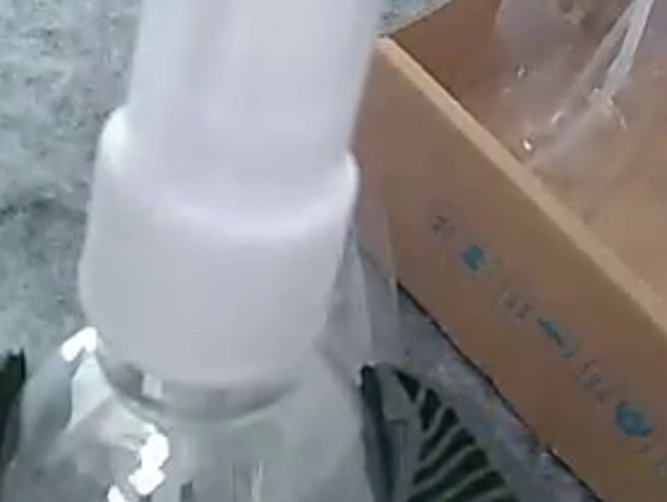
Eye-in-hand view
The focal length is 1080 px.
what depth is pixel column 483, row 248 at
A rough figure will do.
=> 25 centimeters
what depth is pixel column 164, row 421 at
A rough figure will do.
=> 11 centimeters
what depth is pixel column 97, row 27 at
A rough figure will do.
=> 29 centimeters
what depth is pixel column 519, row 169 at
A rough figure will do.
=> 23 centimeters
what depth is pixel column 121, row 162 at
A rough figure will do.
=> 9 centimeters
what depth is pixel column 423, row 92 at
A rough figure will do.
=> 24 centimeters
